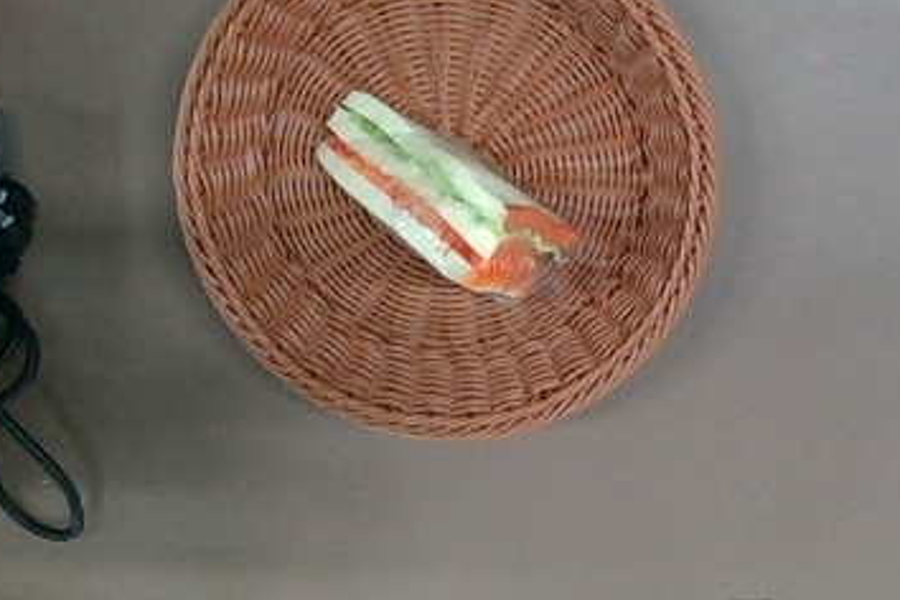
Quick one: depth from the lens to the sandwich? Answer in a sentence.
The photo places the sandwich at a depth of 48.3 cm.
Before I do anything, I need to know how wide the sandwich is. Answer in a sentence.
Width-wise, the sandwich comes in at 5.6 cm.
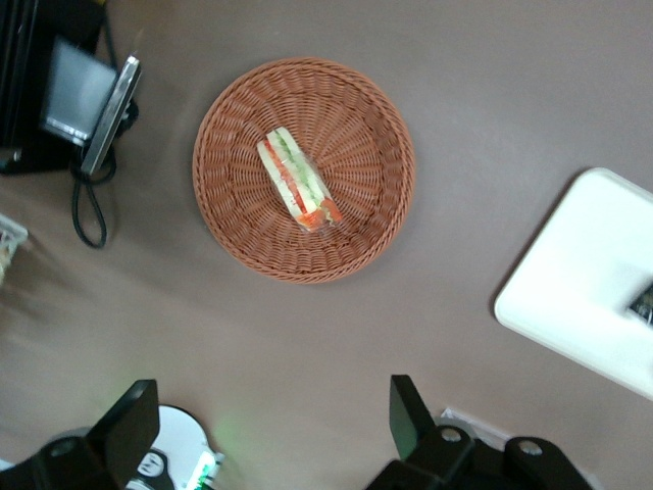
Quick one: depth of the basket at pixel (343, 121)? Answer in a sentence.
The photo places the basket at pixel (343, 121) at a depth of 53.9 cm.
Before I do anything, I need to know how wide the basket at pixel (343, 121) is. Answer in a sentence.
Width-wise, the basket at pixel (343, 121) comes in at 29.1 cm.
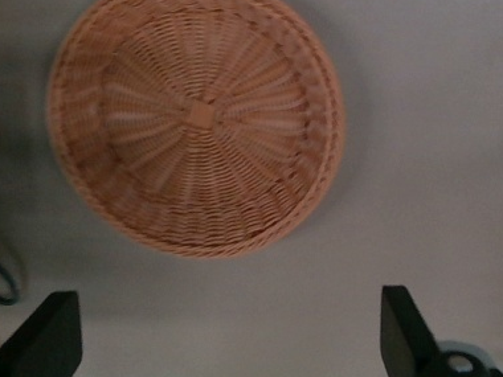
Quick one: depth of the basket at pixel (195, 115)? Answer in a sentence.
The photo places the basket at pixel (195, 115) at a depth of 54.5 cm.
